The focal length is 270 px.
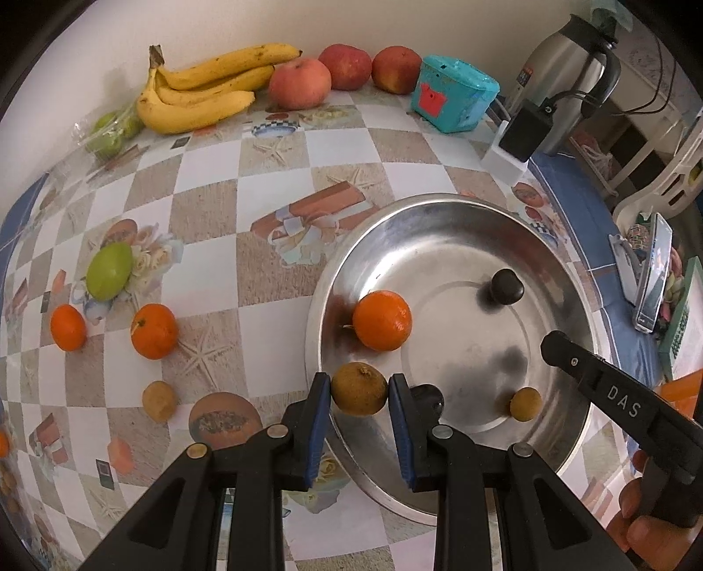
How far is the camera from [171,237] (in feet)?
0.60

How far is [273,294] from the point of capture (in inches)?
7.12

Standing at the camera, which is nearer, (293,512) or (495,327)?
(293,512)

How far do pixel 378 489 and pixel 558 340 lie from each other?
151 mm

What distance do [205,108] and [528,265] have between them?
37.5 cm

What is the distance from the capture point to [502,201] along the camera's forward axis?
0.24 meters

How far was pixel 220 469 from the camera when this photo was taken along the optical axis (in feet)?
0.20

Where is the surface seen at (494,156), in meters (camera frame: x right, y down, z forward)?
(0.154, -0.171, 0.237)

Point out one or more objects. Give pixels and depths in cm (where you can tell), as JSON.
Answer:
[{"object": "tangerine", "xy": [381, 321], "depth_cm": 15.3}, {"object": "white block", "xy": [504, 164], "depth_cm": 23.8}, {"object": "teal box", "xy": [453, 95], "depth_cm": 21.4}, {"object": "steel bowl", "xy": [567, 299], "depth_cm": 18.6}, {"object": "green fruit", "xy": [109, 271]}, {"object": "dark plum", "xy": [506, 287], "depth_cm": 18.3}]

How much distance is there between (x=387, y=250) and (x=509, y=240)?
0.11 metres

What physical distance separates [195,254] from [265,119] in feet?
0.61

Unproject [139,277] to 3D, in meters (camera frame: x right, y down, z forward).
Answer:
(-0.181, -0.026, 0.171)

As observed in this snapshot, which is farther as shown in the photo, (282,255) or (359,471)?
(282,255)

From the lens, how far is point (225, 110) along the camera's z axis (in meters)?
0.22

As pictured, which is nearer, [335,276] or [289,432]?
[289,432]

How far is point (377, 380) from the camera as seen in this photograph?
11.6cm

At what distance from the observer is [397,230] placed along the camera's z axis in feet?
0.60

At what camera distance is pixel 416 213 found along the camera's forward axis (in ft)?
0.60
